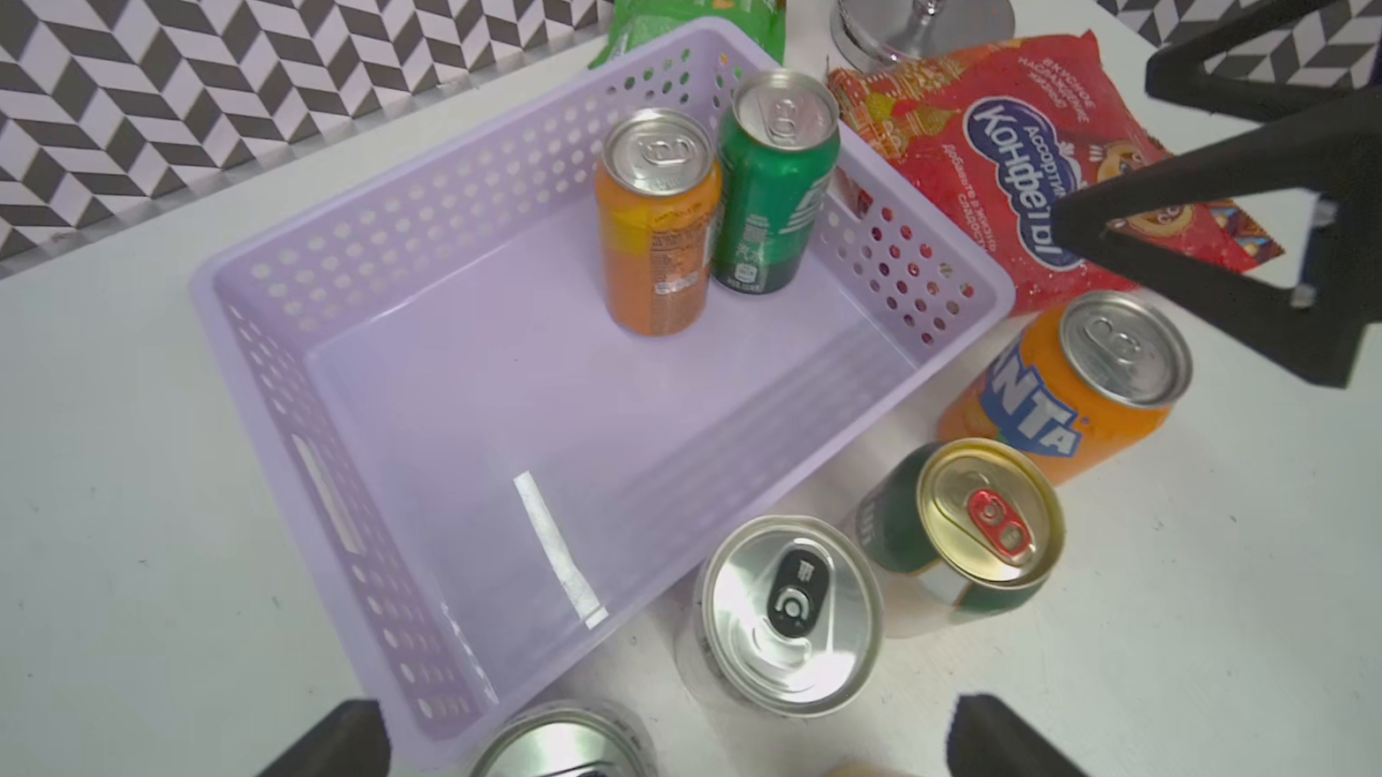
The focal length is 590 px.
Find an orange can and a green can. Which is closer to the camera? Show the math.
Orange can: at (656, 174), depth ≈ 29.2 cm
Green can: at (956, 524), depth ≈ 22.5 cm
Comparison: 22.5 < 29.2
Closer: green can
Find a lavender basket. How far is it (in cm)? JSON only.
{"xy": [509, 461], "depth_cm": 34.5}
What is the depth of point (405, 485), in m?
0.337
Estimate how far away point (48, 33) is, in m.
0.338
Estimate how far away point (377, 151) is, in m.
0.445
